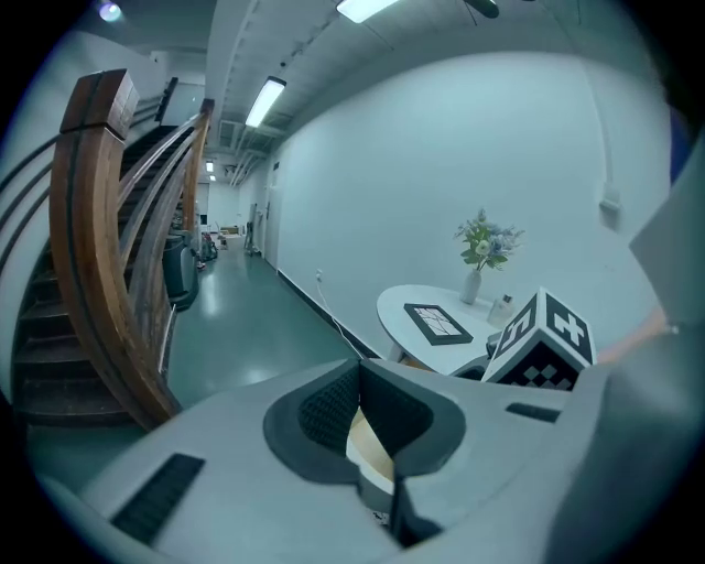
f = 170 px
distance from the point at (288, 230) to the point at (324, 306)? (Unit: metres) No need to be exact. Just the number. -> 1.2
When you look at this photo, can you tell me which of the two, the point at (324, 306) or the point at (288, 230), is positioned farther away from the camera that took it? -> point at (288, 230)
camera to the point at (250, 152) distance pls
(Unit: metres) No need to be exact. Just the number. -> 2.6
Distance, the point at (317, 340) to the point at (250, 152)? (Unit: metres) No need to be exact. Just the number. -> 3.8
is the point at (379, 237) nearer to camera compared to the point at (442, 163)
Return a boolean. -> false
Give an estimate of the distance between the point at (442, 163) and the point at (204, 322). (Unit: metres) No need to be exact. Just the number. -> 2.0
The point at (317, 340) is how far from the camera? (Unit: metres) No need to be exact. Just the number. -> 1.3
